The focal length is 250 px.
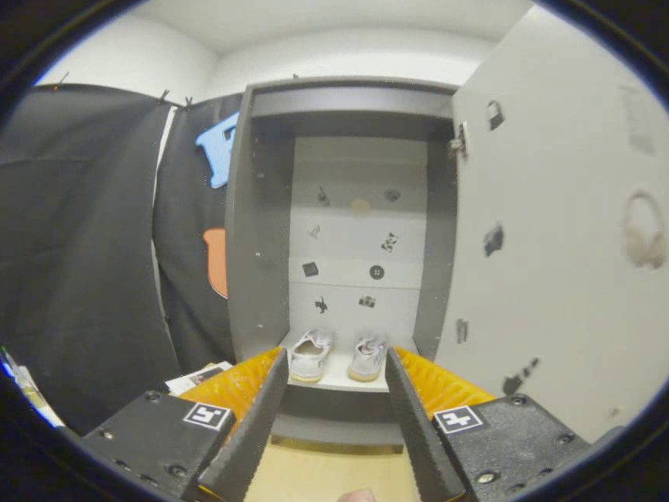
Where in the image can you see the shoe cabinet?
(256, 227)

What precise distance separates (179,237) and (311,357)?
32.85 inches

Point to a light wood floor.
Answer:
(314, 474)

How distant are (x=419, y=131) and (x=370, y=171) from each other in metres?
0.190

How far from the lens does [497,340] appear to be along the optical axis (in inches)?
8.62

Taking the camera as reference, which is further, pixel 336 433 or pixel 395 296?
pixel 395 296

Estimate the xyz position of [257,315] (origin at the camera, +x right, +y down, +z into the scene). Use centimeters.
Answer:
(-15.6, 15.0, 48.2)

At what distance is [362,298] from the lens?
64.6 centimetres

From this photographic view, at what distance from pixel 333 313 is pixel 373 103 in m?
0.568

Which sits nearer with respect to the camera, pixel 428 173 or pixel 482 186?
pixel 482 186

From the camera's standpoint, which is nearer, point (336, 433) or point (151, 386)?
point (336, 433)

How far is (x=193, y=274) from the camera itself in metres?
0.911

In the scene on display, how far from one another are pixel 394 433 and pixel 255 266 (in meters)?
0.549

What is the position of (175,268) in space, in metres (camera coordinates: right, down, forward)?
(-0.665, 0.075, 0.914)

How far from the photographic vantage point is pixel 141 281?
0.836 meters

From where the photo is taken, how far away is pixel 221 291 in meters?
0.901

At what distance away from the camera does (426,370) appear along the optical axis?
116 millimetres

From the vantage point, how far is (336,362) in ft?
1.694

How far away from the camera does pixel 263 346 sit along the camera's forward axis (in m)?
0.495
